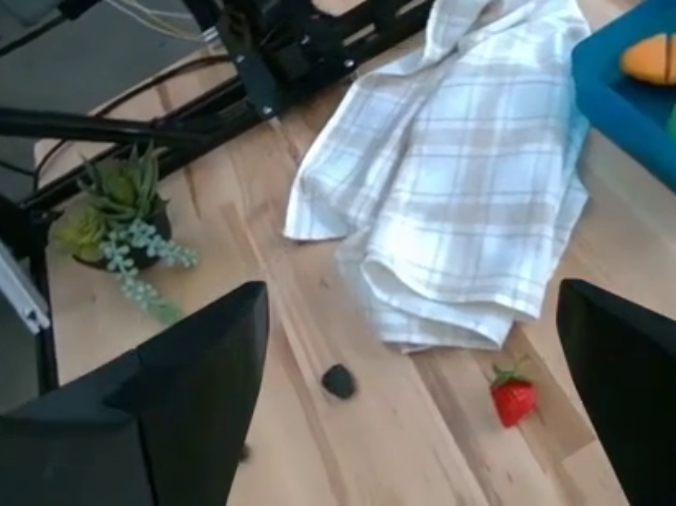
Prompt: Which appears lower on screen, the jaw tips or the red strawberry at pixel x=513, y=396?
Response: the red strawberry at pixel x=513, y=396

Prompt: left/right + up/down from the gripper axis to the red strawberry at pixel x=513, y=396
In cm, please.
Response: 9.0 to the right, then 19.8 down

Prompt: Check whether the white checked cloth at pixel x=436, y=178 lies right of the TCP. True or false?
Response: true

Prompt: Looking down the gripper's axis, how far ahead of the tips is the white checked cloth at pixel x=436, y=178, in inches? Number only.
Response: 14.9

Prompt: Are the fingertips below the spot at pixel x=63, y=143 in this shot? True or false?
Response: true

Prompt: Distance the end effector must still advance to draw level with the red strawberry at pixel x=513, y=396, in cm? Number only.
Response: 20.7

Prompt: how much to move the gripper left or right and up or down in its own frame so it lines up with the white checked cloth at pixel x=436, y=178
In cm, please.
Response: 5.1 to the right, then 9.1 down

